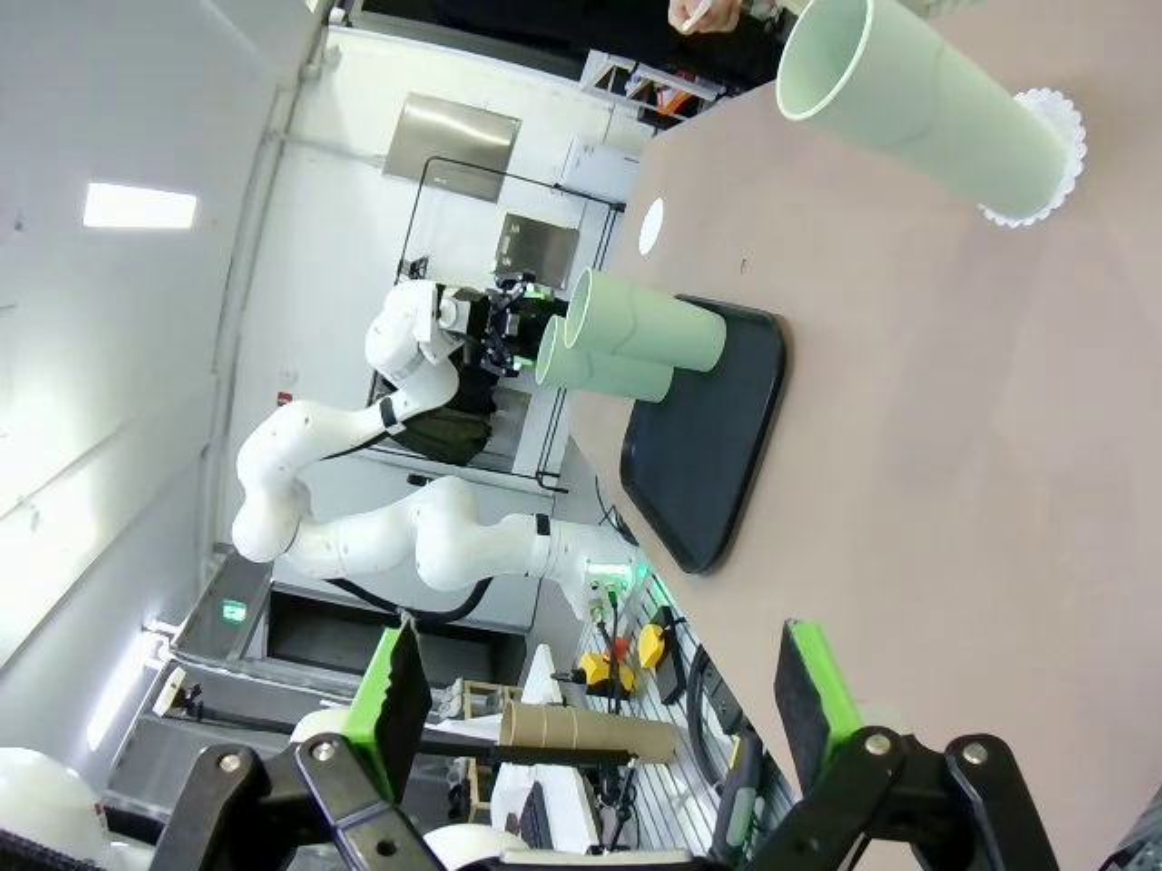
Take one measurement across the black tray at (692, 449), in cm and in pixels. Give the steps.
True size ≈ 26.5 cm
Opposite edges: (660, 539), (739, 308)
Size in pixels = sqrt((739 - 660)^2 + (539 - 308)^2) = 244 px
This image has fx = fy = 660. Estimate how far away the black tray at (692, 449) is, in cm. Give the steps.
Depth = focal length * true size / size in pixels = 660 * 26.5 / 244 = 71.7 cm
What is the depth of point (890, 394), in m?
0.420
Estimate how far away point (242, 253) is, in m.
3.757
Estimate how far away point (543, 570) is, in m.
1.147
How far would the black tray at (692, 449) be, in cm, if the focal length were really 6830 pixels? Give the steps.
Depth = focal length * true size / size in pixels = 6830 * 26.5 / 244 = 741.8 cm
